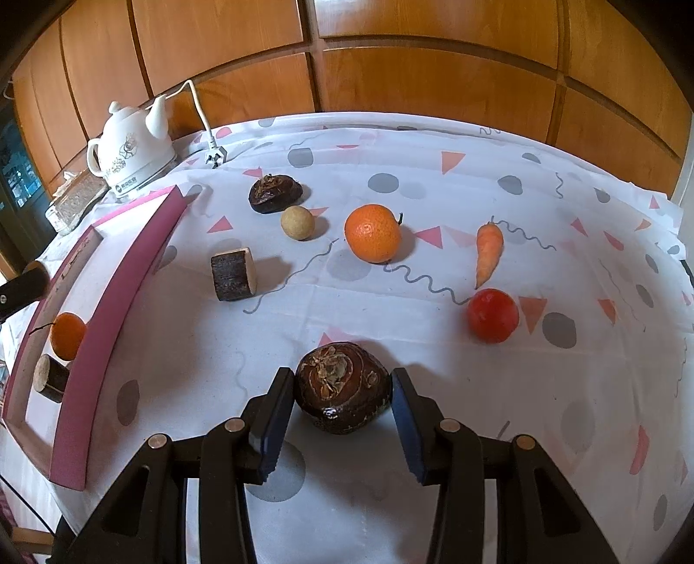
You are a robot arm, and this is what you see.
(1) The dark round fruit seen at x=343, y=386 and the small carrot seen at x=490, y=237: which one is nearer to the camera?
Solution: That would be the dark round fruit.
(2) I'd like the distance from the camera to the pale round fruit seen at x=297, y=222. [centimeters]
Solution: I'd estimate 18.6 cm.
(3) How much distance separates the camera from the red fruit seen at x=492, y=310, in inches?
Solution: It's 4.9 in away.
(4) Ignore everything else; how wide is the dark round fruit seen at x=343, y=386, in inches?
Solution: I'd put it at 1.5 in.
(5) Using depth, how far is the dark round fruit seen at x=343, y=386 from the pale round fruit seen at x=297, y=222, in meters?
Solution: I get 0.127 m.
